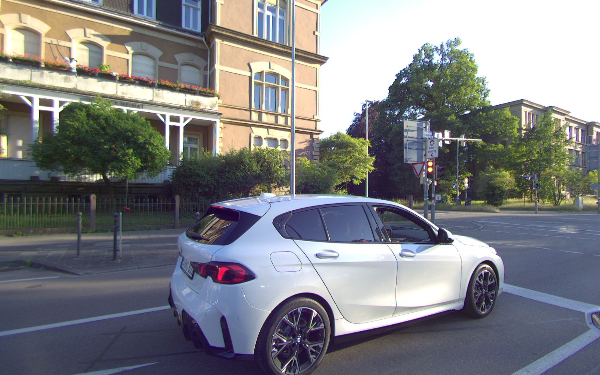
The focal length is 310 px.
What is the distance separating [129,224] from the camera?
11.8 meters

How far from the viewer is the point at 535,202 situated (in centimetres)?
3545

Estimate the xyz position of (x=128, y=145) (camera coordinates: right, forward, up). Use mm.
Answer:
(-6617, 11717, 1624)

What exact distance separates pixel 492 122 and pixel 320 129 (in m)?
37.3

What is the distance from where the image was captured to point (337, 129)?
22614 mm

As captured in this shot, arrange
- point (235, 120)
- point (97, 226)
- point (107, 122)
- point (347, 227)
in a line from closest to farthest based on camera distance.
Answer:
point (347, 227) → point (97, 226) → point (107, 122) → point (235, 120)

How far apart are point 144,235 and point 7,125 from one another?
1060 centimetres

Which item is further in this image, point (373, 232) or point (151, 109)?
point (151, 109)

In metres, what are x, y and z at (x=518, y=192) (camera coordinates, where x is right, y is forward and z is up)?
(29.59, 42.17, -0.35)

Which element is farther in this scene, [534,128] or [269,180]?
[534,128]

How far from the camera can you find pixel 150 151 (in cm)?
1175

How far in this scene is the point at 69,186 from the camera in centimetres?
1396

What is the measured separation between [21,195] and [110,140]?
5162mm

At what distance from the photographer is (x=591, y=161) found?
33222 mm

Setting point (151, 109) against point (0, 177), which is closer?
point (0, 177)

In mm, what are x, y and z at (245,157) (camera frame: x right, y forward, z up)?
(-2780, 15111, 1504)

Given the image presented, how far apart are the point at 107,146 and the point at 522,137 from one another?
152 feet

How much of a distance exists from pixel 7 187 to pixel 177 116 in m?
7.83

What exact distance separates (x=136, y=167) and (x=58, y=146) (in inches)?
103

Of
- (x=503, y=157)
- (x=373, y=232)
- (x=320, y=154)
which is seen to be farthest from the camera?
(x=503, y=157)

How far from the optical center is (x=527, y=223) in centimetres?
1650

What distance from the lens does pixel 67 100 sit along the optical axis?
12157 millimetres

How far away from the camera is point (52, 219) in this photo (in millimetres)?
11002
